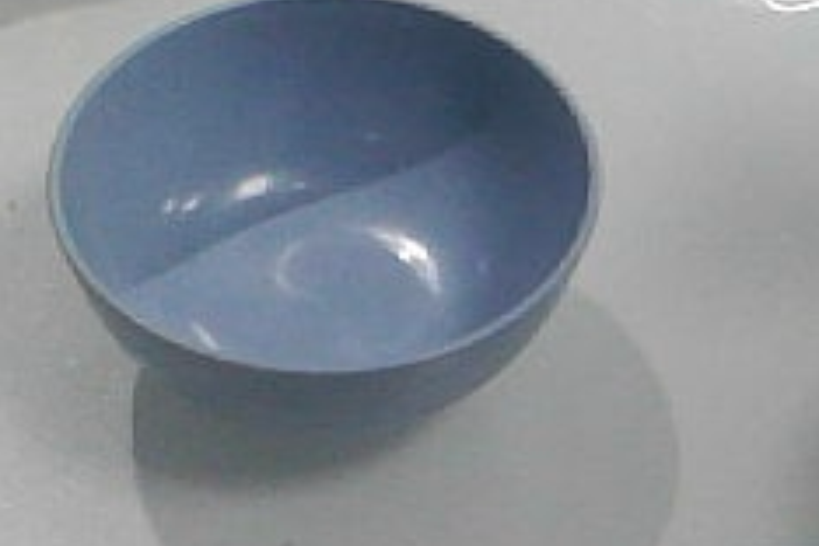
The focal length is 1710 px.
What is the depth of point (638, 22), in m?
0.540
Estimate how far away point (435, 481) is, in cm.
42.2
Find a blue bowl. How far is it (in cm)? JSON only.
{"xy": [327, 197], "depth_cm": 47.9}
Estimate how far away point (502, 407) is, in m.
0.437
